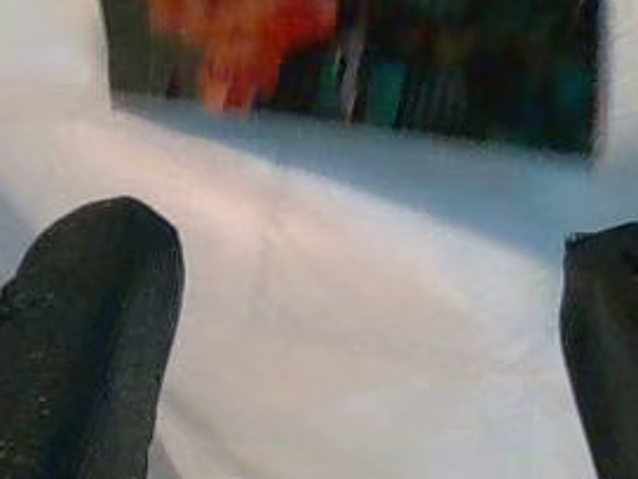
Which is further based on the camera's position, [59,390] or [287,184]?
[287,184]

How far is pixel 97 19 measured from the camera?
16.83 inches

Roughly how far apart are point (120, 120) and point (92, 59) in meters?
0.04

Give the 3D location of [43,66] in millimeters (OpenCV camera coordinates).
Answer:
(-119, -74, 406)

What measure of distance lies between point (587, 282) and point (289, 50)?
0.813ft

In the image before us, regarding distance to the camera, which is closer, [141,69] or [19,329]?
[19,329]

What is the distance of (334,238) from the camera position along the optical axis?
336 mm

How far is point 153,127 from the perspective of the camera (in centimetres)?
37.4

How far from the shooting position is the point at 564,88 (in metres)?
0.29

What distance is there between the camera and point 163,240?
0.10 meters

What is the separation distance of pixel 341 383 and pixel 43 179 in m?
0.14

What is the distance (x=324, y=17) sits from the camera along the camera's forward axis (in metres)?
0.32

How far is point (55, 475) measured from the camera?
6.3cm

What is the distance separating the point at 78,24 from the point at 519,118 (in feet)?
0.72

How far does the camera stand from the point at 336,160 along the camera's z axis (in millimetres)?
357

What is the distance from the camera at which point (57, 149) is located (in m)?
0.37

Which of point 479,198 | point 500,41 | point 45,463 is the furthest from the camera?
point 479,198

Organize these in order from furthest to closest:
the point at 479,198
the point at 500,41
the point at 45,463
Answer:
the point at 479,198 > the point at 500,41 > the point at 45,463

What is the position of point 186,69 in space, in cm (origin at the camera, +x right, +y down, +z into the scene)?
(-5.0, -6.4, 35.9)

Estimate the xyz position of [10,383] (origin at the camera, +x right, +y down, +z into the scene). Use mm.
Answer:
(-22, 10, 68)

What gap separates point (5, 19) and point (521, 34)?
0.25 metres

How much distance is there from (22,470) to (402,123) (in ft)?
0.89

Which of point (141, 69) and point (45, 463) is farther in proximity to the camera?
point (141, 69)
